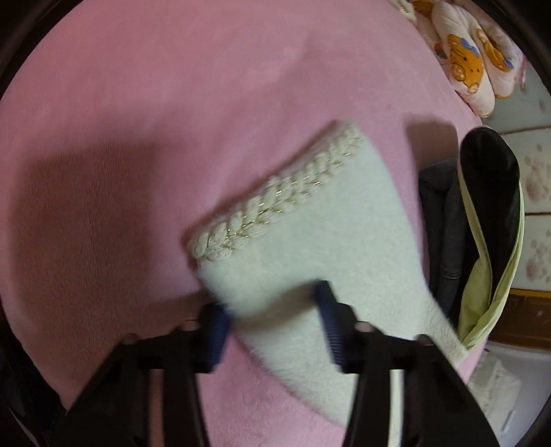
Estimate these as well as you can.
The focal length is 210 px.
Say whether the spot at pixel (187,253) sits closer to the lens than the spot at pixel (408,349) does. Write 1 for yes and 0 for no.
0
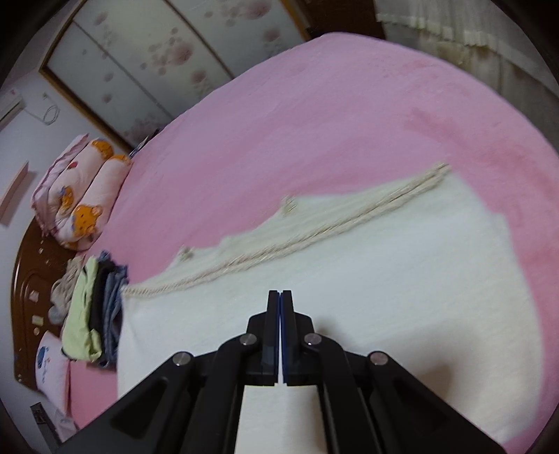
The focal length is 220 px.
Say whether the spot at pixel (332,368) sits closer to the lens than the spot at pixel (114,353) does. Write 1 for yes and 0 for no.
1
